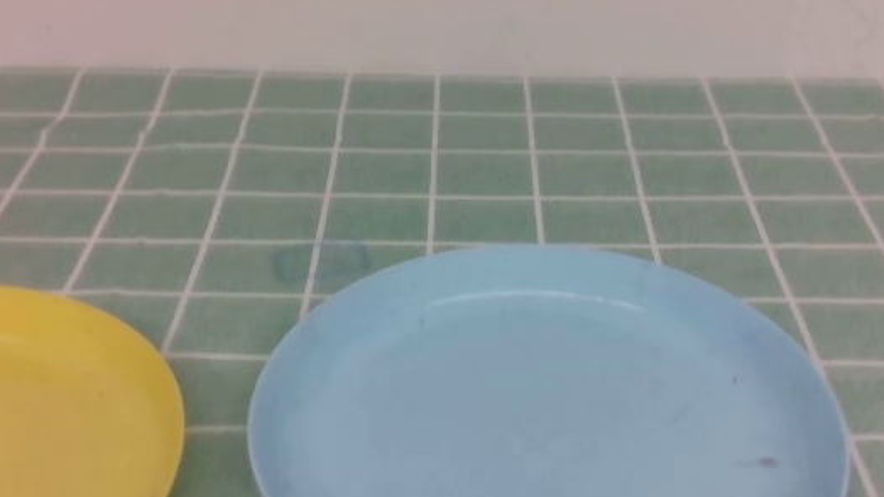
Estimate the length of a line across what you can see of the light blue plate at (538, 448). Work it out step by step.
True size ≈ 18.7 cm
Edge pixels: (248, 431), (847, 467)
Apparent size = √((847 - 248)² + (467 - 431)²) = 600 px
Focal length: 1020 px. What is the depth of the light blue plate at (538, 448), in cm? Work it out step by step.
Depth = focal length · true size / apparent size = 1020 · 18.7 / 600 = 31.8 cm
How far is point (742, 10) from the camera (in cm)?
51.1
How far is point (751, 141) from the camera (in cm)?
49.1
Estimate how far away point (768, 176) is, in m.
0.47
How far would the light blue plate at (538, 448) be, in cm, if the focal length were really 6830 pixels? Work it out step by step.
Depth = focal length · true size / apparent size = 6830 · 18.7 / 600 = 212.9 cm
